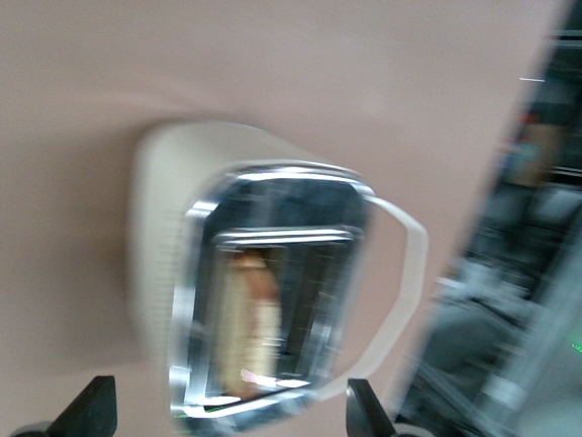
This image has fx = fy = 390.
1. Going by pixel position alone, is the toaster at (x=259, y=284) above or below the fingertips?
above
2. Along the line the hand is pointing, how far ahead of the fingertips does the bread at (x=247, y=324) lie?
roughly 12.4 centimetres
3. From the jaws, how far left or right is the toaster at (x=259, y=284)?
right by 1.0 centimetres
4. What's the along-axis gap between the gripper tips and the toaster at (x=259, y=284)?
roughly 11.6 centimetres
